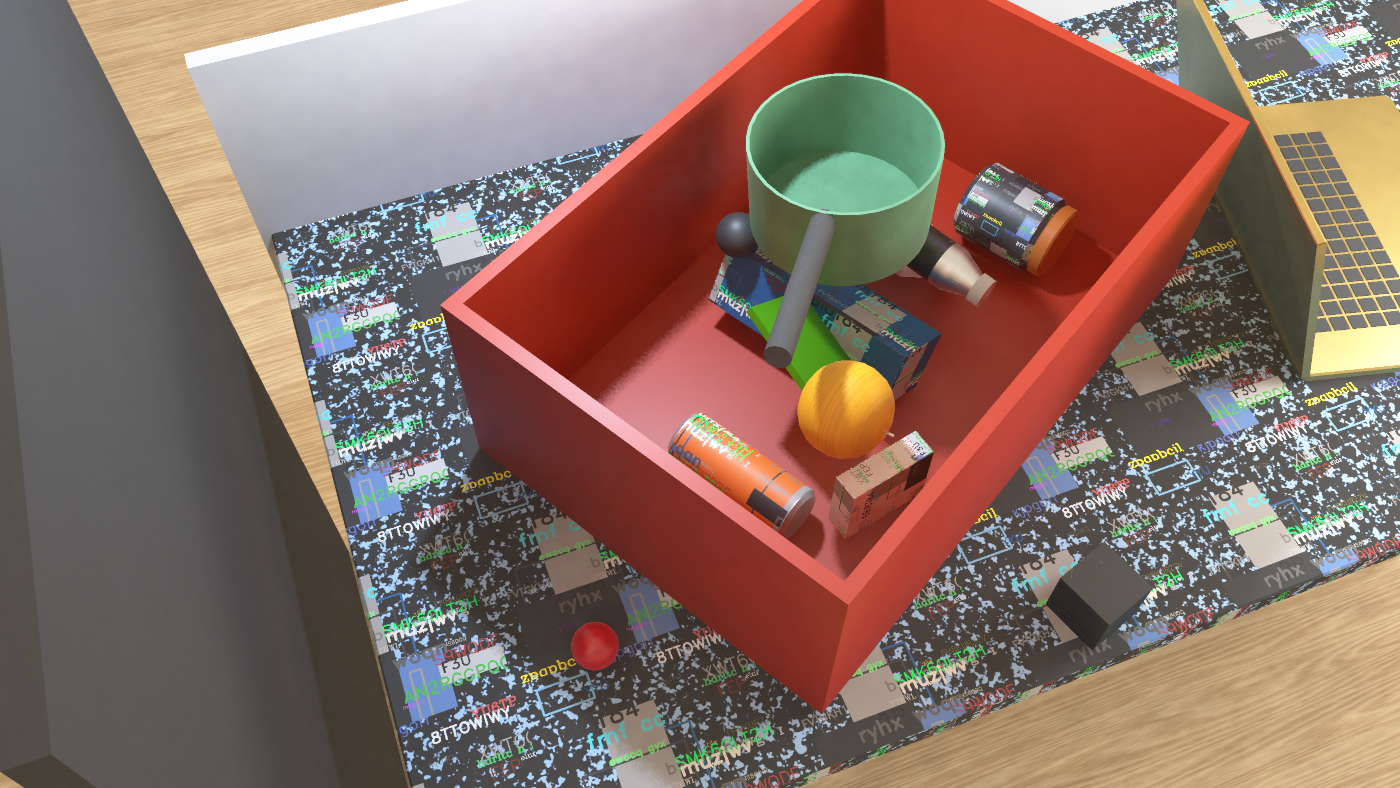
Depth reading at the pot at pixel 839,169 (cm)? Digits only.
119
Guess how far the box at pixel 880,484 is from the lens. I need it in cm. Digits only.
108
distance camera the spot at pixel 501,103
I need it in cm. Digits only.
130
